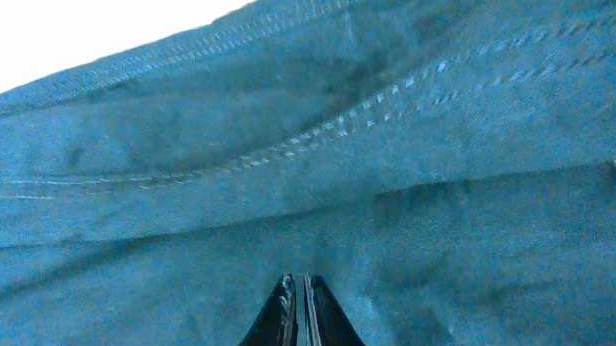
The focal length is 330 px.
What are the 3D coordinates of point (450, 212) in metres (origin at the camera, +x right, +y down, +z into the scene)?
(0.053, 0.015, 0.121)

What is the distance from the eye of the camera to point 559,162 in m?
0.113

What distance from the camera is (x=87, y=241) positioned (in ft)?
0.521

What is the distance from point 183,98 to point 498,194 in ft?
0.473

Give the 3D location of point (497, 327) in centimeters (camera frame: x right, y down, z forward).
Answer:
(6.6, 5.4, 11.2)

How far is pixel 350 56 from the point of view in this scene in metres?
0.138

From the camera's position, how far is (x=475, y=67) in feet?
0.397

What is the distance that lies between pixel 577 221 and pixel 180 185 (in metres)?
0.156

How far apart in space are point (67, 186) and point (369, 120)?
0.159 meters

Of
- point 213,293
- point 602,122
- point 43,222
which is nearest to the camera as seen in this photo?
point 602,122

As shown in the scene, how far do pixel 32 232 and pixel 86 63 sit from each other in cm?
9.6

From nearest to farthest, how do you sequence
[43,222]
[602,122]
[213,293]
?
[602,122]
[213,293]
[43,222]

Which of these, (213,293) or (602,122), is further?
(213,293)

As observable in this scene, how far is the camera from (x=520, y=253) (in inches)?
4.47

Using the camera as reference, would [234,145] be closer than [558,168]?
No

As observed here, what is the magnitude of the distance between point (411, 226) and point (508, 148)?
0.146 feet

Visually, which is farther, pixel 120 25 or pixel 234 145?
pixel 120 25

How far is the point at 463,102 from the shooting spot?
0.120m

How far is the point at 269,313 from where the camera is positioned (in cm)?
6.8

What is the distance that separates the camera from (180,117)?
0.514 feet

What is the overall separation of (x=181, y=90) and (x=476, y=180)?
139 mm

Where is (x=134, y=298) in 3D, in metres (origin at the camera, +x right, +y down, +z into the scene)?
(-0.080, 0.058, 0.148)

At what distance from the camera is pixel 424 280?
11.9cm
